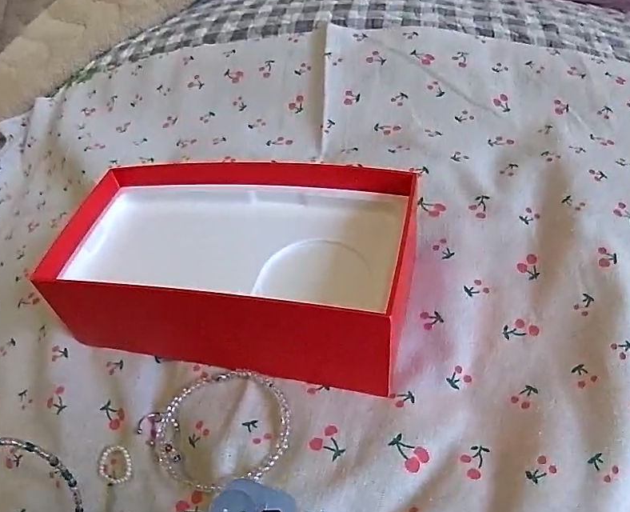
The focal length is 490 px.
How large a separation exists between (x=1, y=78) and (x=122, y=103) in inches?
9.64

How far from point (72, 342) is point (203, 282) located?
9.6 centimetres

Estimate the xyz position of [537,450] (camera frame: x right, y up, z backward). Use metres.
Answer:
(0.096, -0.074, -0.181)

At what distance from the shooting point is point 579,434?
181 millimetres

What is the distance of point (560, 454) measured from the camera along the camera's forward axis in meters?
0.176

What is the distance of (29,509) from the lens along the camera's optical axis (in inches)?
7.61

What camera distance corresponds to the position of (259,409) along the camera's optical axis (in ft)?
0.708

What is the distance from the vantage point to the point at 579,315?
0.223m

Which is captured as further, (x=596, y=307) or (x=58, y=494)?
(x=596, y=307)

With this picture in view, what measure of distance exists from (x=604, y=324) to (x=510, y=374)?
0.190ft

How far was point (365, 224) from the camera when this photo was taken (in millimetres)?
238

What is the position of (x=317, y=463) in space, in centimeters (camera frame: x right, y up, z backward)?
(0.3, -8.6, -19.4)

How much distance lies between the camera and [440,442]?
195mm

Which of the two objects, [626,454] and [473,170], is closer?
[626,454]

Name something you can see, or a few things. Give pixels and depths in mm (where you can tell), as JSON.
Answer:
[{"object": "dark bracelet", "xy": [12, 510]}, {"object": "box", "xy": [224, 334], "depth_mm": 213}, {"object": "ring", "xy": [116, 464]}, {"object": "clear bracelet", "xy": [224, 430]}]

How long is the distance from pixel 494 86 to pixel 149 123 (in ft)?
0.928

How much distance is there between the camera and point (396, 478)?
7.28 inches

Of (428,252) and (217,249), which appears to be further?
(428,252)
